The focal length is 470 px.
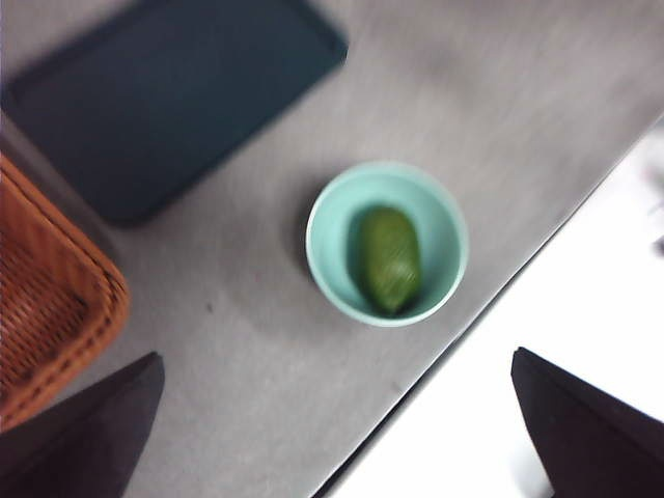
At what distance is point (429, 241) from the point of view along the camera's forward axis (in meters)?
0.373

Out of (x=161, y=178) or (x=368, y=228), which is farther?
(x=161, y=178)

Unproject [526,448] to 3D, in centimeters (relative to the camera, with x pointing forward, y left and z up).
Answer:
(36.7, -14.5, -15.5)

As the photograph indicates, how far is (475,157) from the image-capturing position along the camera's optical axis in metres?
0.432

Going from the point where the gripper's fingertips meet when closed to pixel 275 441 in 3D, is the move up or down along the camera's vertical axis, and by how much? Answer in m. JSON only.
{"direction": "down", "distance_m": 0.110}

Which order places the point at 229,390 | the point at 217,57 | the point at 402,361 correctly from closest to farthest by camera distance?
the point at 229,390
the point at 402,361
the point at 217,57

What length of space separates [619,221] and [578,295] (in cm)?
8.4

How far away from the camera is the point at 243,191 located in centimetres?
39.0

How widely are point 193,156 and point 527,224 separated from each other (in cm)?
29.5

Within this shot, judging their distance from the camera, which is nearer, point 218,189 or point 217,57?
point 218,189

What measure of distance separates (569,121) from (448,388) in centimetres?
28.3

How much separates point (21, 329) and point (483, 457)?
0.349 metres

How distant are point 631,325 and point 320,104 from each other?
332 mm

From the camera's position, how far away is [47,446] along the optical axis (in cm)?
8.0

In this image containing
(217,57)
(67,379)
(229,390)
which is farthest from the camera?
(217,57)

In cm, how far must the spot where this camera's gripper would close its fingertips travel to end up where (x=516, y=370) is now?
4.4

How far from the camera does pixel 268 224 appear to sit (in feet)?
1.266

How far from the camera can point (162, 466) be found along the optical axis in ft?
1.077

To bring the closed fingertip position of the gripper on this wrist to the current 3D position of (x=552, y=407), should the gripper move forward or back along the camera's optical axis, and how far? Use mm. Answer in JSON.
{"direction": "back", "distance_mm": 23}

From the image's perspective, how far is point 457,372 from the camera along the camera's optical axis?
0.377 meters

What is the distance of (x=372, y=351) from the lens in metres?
0.372

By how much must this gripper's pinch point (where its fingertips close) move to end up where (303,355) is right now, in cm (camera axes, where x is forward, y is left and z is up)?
(23.9, 2.9, -5.2)

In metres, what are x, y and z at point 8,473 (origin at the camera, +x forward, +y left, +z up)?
(0.072, 0.051, -0.035)

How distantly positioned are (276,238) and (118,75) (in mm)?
191

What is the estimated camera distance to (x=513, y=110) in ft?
1.480

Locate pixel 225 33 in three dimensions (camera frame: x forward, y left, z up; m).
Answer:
(0.421, 0.101, 0.192)

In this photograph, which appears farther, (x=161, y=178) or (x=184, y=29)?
(x=184, y=29)
